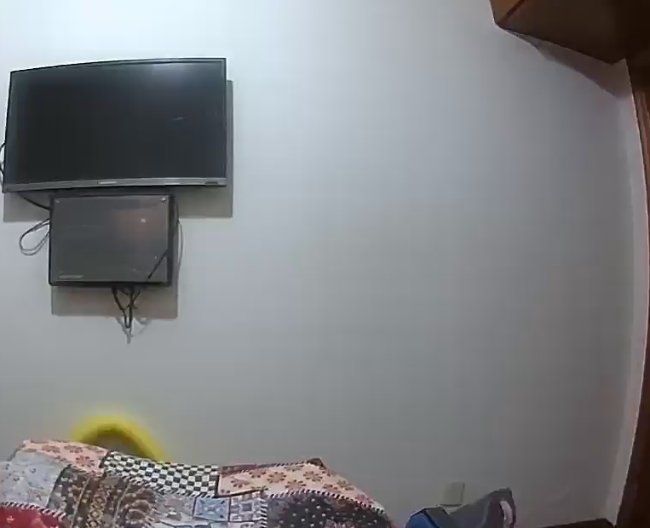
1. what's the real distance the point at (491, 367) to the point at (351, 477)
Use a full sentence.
Taking depth into account, the point at (491, 367) and the point at (351, 477) are 0.64 m apart.
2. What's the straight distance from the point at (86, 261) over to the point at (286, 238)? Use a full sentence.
The direct distance between the point at (86, 261) and the point at (286, 238) works out to 0.63 m.
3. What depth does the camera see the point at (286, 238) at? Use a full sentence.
The point at (286, 238) appears at a camera distance of 1.69 m.
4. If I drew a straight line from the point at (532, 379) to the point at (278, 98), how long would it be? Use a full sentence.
From the point at (532, 379) to the point at (278, 98) it is 1.34 m.
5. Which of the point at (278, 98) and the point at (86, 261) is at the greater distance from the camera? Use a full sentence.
Comparing how far the point at (278, 98) and the point at (86, 261) are from the camera, the farther is the point at (278, 98).
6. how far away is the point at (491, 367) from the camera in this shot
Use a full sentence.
Relative to the camera, the point at (491, 367) sits at a depth of 1.82 m.
